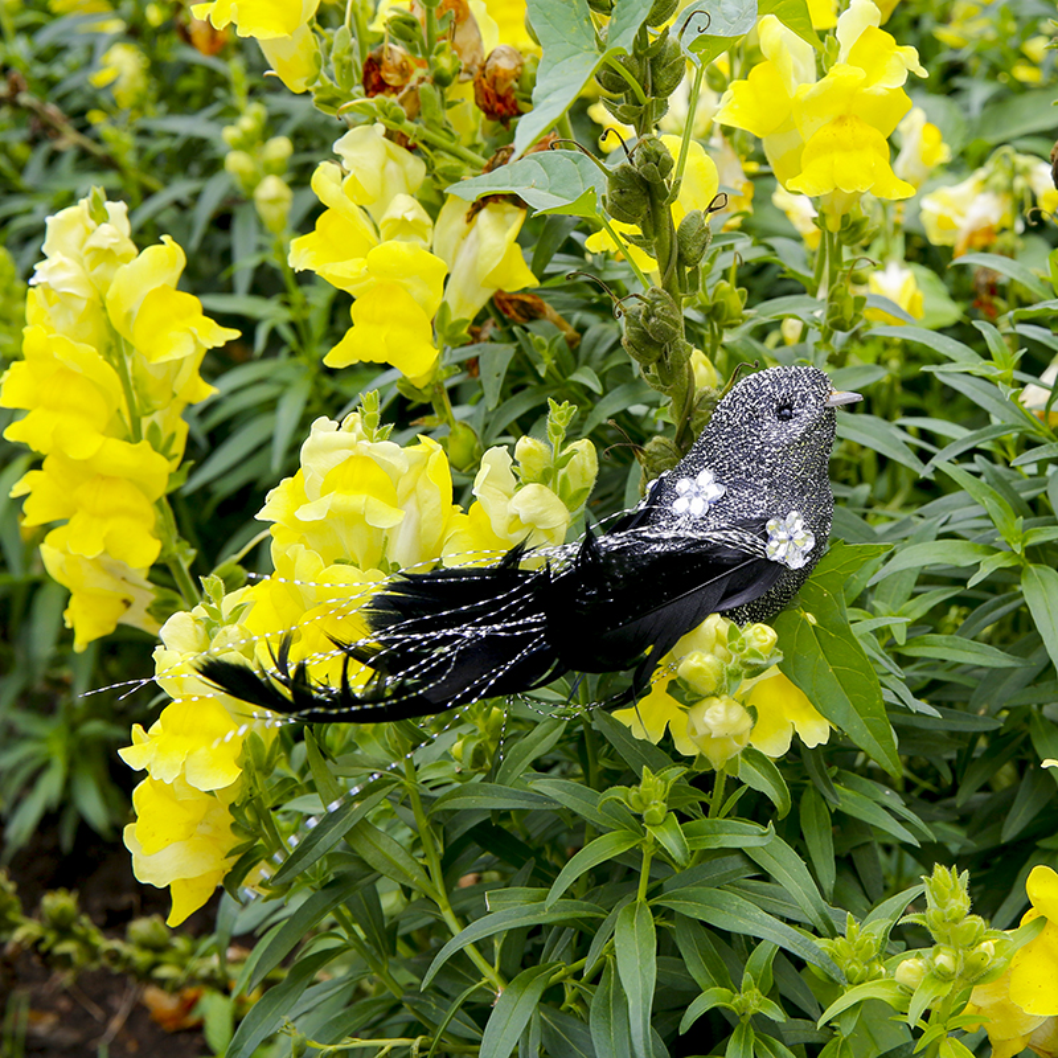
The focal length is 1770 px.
Edge to edge, how wide is the flower cluster at x=404, y=253? Answer: 2.1 inches
Is the width of the black feather tail above 0.53 inches? Answer: yes
How far from the camera would you say the green leaf at x=835, y=669 is? Answer: 15.6 inches
